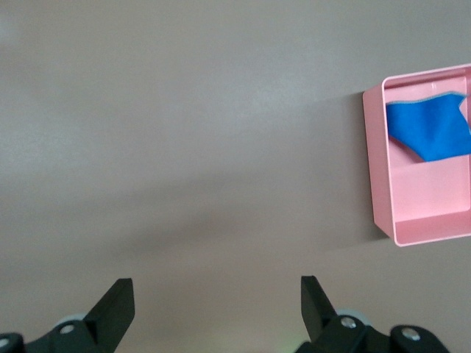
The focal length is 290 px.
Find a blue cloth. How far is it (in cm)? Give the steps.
Position in the image: (430, 125)
Edge pixels: (424, 99), (434, 159)
Size in the image = √((434 − 424)² + (159 − 99)²) = 61 px
True size ≈ 13.0 cm
Distance = focal length × true size / size in the image = 290 × 13.0 / 61 = 61.8 cm
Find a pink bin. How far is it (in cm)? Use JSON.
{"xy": [421, 198], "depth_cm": 64.4}
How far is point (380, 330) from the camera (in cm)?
69.3
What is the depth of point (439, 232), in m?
0.575
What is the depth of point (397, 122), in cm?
59.7
